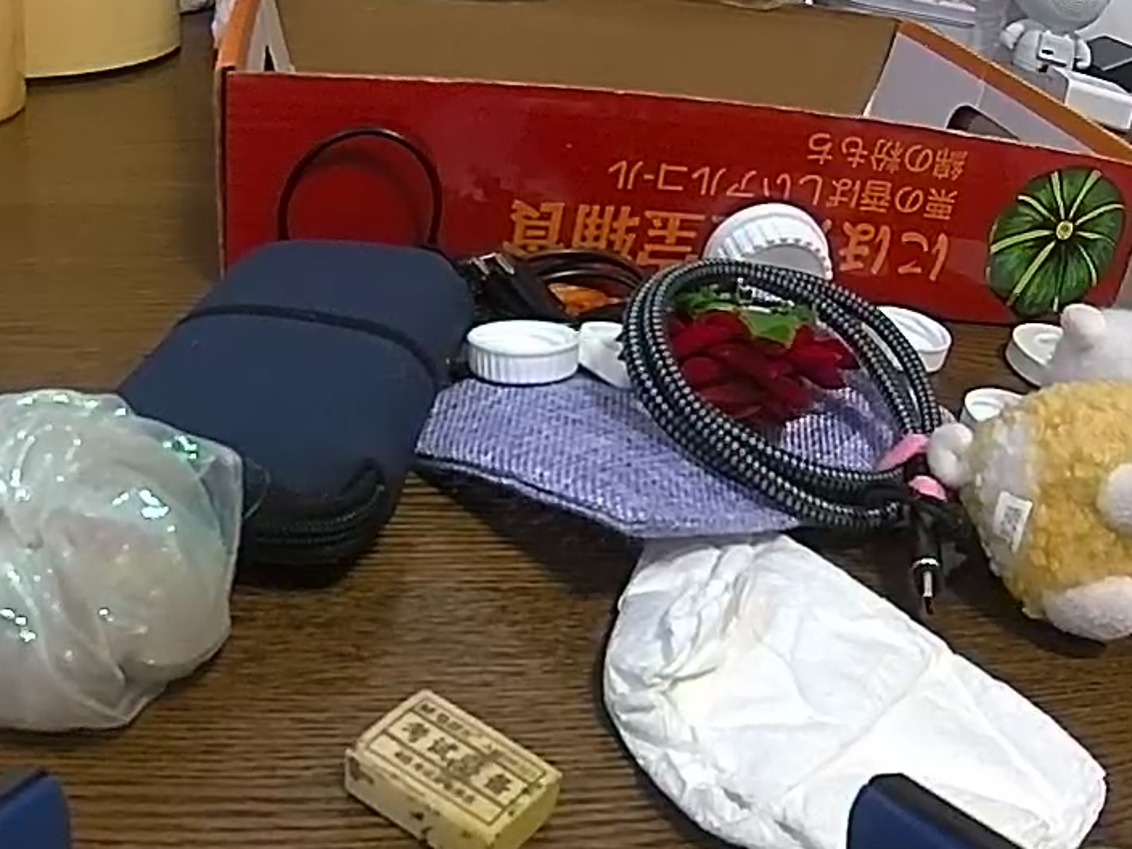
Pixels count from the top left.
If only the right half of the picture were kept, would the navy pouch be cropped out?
yes
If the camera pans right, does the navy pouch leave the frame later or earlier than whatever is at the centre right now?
earlier
